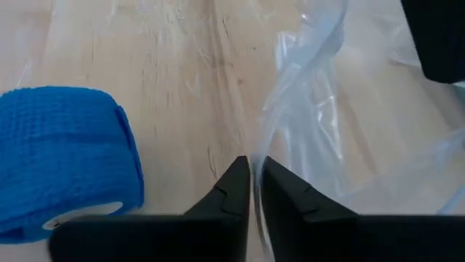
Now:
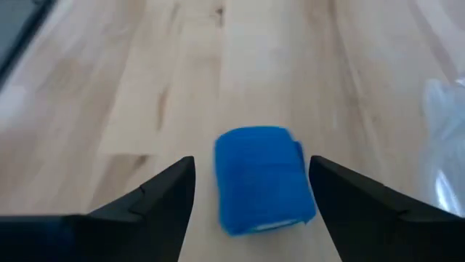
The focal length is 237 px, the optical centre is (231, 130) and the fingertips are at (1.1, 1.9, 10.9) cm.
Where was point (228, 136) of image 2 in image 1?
[14, 96]
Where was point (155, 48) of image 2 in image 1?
out of view
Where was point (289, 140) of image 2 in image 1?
[109, 105]
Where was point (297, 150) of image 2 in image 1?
[117, 116]
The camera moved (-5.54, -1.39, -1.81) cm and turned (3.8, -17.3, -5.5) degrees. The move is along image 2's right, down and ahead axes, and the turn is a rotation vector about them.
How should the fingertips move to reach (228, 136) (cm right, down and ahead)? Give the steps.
Same point in image 1: (14, 96)
Lens distortion: small
Without the rotation = (14, 96) rotated by (-3.8, 17.3, 5.5) degrees = (123, 103)
Parallax in x = 123 − 228 = -105 px
Pixels from centre = 123 − 231 = -108 px
Depth = (focal length × move right − pixels from centre × move ahead) / parallax = (237 × (-5.54) − (-108) × (-1.81)) / (-105) = (-1312.98 − 195.48) / (-105) = -1508.46 / (-105) = 14.4 cm
Right of the camera = (x − centre x) × depth / focal length = (228 − 231) × 14.4 / 237 = -0.2 cm
Down from the camera = (y − centre y) × depth / focal length = (136 − 130) × 14.4 / 237 = 0.4 cm
Offset = (right, down, depth) − fingertips = (-0.2, 0.4, 14.4) − (1.1, 1.9, 10.9) = (-1.3, -1.5, 3.5) cm
Would closing now pinch that exact spot? no
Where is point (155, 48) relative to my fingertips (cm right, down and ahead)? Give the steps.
Same point in image 1: out of view, so can't triangulate
Estimated depth ≈ 23.3 cm
Right of the camera = (x − centre x) × depth / focal length = (155 − 231) × 23.3 / 237 = -7.5 cm
Down from the camera = (y − centre y) × depth / focal length = (48 − 130) × 23.3 / 237 = -8.1 cm
Offset = (right, down, depth) − fingertips = (-7.5, -8.1, 23.3) − (1.1, 1.9, 10.9) = (-8.6, -10.0, 12.4) cm
Would closing now pinch that exact spot? no
